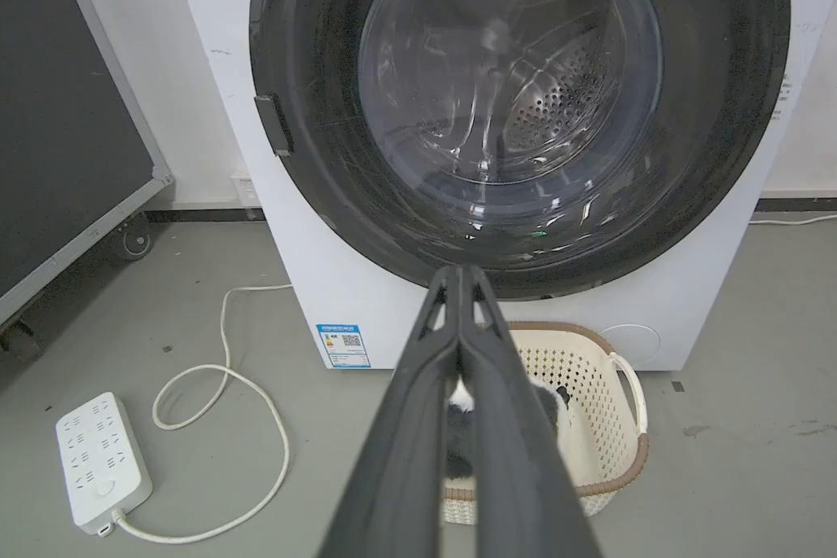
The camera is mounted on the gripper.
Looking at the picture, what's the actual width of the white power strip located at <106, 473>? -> Close to 11.1cm.
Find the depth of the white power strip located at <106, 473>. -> The depth is 56.4cm.
